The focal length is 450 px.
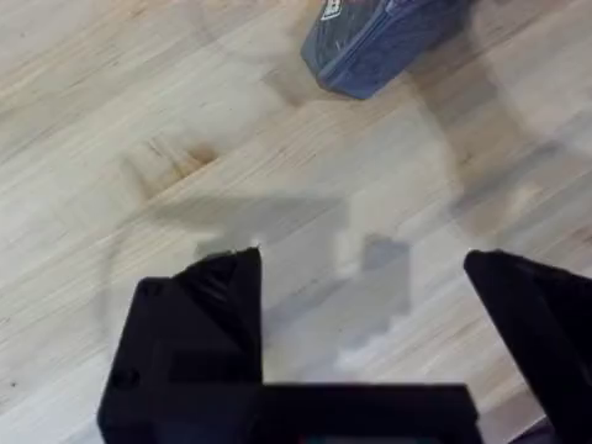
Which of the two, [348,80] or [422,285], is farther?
[422,285]

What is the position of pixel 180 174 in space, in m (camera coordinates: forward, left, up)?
(0.391, 0.102, 0.042)

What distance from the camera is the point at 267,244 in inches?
15.72

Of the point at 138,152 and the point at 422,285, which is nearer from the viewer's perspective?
the point at 138,152

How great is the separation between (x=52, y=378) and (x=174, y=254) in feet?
0.483

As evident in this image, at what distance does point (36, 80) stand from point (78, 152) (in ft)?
0.236

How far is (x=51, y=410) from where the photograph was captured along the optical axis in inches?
14.47

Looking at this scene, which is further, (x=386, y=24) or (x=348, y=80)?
(x=348, y=80)

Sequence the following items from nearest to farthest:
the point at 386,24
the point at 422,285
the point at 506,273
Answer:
the point at 506,273, the point at 386,24, the point at 422,285

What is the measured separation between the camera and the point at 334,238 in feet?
1.340

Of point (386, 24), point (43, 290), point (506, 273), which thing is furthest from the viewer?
point (43, 290)

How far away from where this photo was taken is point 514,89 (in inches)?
17.25

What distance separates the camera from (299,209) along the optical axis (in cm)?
40.5

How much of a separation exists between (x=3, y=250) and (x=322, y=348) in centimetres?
29.0

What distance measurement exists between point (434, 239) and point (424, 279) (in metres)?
0.037

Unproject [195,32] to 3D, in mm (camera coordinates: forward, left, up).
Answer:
(398, 90, 169)

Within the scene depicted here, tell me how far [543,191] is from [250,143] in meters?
0.276

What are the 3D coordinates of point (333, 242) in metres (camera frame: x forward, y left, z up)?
(0.408, -0.033, -0.018)

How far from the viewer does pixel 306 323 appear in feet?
1.319

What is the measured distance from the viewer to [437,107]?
42.7 cm

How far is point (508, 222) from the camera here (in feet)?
1.419

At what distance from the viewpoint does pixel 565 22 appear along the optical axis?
1.469 ft

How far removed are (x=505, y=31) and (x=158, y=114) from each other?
331 millimetres
